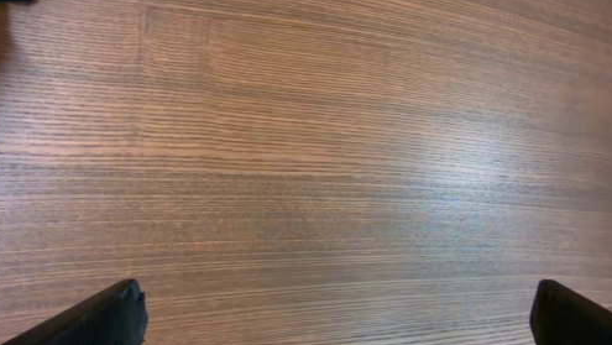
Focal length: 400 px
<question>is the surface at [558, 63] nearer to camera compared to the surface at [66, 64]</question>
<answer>nope</answer>
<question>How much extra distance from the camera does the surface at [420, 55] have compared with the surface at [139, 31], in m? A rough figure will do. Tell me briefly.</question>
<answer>Looks like 0.06 m.</answer>
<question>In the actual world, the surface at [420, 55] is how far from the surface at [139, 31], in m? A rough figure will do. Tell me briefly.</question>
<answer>Straight line: 0.20 m.</answer>
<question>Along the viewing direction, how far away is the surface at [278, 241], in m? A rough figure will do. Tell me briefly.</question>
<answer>About 0.29 m from the camera.</answer>
